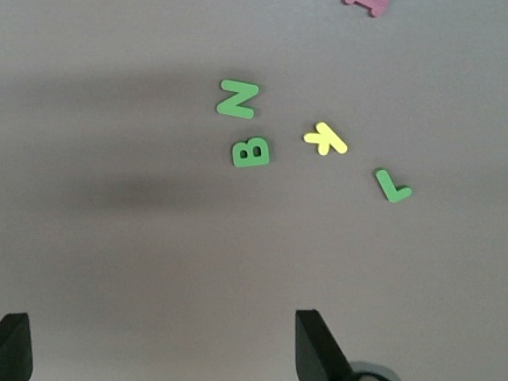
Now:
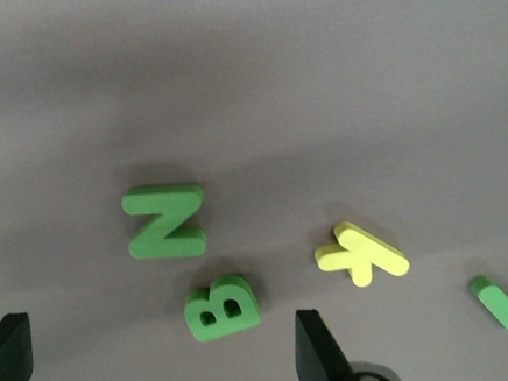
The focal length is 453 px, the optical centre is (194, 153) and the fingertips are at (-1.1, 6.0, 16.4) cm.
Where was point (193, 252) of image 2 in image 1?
[247, 116]
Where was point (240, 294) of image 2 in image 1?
[263, 144]
